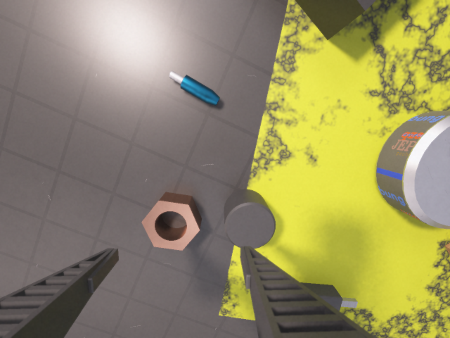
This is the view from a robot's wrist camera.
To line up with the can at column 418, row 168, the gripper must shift right.
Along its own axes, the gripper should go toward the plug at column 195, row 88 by 0.5cm to the right and 9.4cm up.
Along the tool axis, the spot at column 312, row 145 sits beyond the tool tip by 6.5cm.
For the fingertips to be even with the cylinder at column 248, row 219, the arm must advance 3.5cm.
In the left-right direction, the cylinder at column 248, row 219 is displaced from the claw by 4.2cm to the right.
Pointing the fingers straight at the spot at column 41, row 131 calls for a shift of 11.6cm to the left and 6.4cm up.
